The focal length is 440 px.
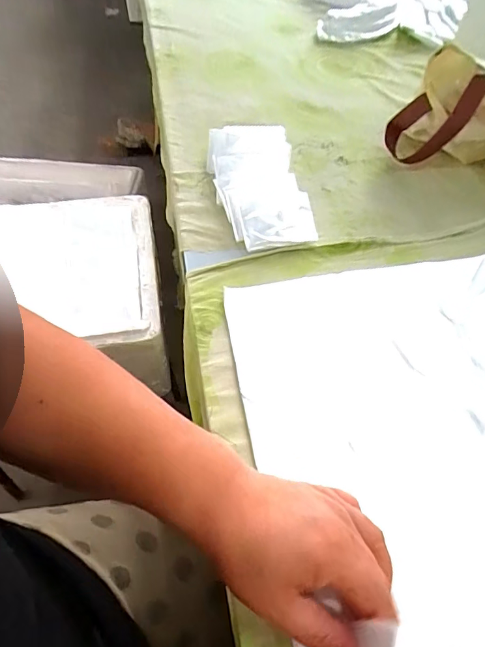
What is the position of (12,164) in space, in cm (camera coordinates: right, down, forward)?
(-64.3, -44.6, 123.9)

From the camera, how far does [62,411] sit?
29.4 cm

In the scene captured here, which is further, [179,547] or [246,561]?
[179,547]

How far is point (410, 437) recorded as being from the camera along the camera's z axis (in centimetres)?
38.9

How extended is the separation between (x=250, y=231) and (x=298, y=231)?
5.6cm

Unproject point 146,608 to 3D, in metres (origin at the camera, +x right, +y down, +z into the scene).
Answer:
(-0.086, 0.256, 0.397)

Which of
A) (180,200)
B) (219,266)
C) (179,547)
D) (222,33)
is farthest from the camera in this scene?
(222,33)

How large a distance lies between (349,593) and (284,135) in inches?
22.23

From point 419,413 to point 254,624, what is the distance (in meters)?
0.219

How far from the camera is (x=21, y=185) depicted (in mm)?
1327

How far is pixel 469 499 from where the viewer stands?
1.187 feet

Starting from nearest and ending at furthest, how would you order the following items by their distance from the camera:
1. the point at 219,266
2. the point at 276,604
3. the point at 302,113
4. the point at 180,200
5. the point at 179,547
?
the point at 276,604 → the point at 179,547 → the point at 219,266 → the point at 180,200 → the point at 302,113

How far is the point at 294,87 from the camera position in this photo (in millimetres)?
777

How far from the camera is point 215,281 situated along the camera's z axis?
19.36 inches

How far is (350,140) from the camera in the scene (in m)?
0.669

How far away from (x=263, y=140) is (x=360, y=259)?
229 millimetres

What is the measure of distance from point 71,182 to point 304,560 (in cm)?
130.1

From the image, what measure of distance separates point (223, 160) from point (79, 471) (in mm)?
439

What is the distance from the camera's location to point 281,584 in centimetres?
26.5

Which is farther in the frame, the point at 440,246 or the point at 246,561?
the point at 440,246

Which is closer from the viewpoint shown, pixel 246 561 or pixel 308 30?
pixel 246 561

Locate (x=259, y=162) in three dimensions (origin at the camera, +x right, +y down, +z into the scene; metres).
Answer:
(0.021, -0.207, 0.567)

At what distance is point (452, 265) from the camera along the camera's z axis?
503 millimetres
